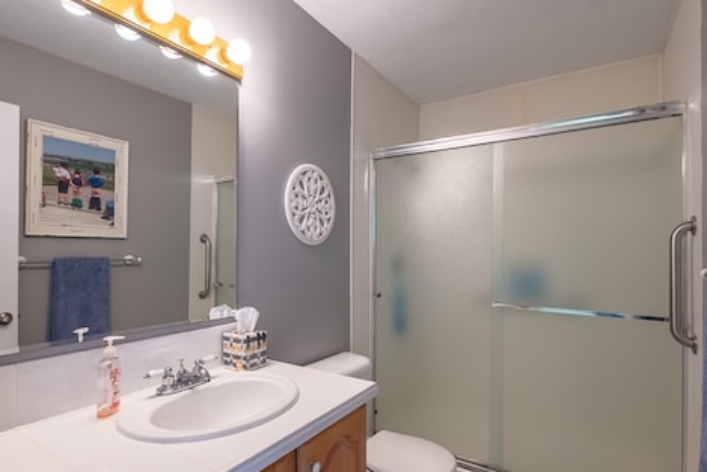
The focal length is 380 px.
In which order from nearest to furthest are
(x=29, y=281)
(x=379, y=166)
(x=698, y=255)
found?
(x=29, y=281), (x=698, y=255), (x=379, y=166)

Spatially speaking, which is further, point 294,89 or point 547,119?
point 547,119

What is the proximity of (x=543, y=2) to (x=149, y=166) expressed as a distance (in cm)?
179

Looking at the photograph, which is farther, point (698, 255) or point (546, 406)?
point (546, 406)

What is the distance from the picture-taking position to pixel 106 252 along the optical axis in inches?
43.8

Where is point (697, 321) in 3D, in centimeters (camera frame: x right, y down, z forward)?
(129, 33, 145)

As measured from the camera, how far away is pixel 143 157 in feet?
3.94

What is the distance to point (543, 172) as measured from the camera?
1.90 metres

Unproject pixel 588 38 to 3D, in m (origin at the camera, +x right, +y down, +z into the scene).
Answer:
(1.22, -1.02, 2.05)

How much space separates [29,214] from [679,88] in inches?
97.1

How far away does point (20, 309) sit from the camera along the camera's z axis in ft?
3.06

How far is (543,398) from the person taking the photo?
1896 millimetres

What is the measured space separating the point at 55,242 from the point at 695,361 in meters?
2.19

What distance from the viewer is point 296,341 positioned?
1700 mm

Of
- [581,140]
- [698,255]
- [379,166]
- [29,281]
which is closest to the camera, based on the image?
[29,281]

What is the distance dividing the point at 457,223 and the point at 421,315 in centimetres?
57

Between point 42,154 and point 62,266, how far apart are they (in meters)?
0.29

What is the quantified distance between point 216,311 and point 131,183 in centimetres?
53

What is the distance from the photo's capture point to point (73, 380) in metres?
0.99

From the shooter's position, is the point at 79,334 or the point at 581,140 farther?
the point at 581,140

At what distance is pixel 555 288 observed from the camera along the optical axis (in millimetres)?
1871

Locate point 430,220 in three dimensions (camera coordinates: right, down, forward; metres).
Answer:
(0.44, -0.08, 2.21)

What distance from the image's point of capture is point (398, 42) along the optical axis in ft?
6.80
